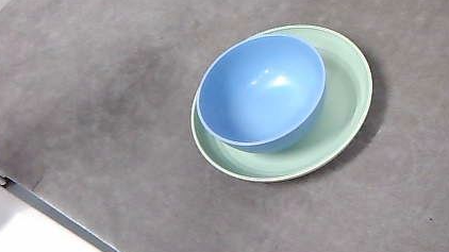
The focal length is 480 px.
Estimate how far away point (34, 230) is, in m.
0.535
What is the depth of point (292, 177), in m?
0.457
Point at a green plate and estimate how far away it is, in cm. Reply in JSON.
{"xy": [344, 110], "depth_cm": 49.4}
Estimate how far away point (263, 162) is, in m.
0.489
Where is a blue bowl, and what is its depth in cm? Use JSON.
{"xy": [259, 96], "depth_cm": 52.8}
